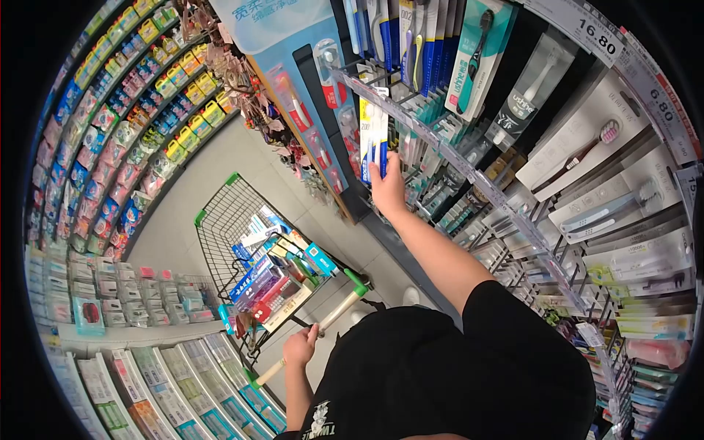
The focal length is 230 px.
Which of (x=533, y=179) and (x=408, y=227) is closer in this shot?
(x=533, y=179)

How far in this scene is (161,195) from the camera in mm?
2087

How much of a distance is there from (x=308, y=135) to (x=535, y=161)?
554mm

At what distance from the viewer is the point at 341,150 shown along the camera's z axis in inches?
30.29

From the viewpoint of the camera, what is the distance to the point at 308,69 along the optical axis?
39.8 cm

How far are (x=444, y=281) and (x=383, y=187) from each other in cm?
22.3

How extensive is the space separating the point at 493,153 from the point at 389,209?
0.808 ft

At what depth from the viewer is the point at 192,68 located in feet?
4.225

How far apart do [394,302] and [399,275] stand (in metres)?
0.194

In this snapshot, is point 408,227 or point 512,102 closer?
point 512,102

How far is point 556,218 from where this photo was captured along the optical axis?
25.4 centimetres

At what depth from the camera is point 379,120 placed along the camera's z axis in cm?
42.4

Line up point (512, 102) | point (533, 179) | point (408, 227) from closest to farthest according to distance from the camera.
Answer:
1. point (512, 102)
2. point (533, 179)
3. point (408, 227)

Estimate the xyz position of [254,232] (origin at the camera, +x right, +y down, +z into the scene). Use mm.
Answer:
(-621, 23, 1119)

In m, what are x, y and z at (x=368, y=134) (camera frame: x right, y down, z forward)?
(0.000, -0.200, 0.456)

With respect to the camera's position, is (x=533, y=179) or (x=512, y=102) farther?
(x=533, y=179)

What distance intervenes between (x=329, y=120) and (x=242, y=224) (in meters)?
0.925

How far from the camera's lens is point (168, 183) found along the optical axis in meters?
2.052

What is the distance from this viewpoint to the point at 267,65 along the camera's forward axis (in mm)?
326

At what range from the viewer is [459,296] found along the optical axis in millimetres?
375

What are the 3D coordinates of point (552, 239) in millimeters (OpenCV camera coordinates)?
(367, 22, 338)

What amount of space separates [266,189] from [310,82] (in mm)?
1680

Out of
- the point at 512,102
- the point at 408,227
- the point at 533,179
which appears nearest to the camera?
the point at 512,102
